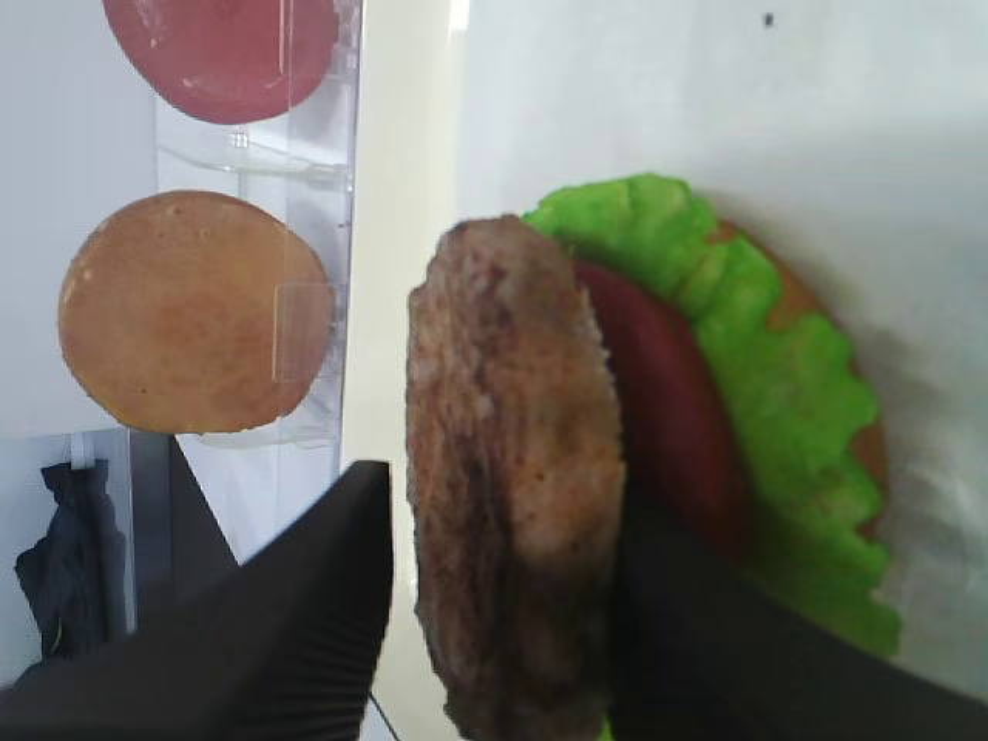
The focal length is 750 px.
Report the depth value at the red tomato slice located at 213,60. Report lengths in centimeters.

around 26.6 cm

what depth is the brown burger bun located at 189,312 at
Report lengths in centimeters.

around 27.8 cm

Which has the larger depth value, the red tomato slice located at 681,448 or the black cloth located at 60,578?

the black cloth

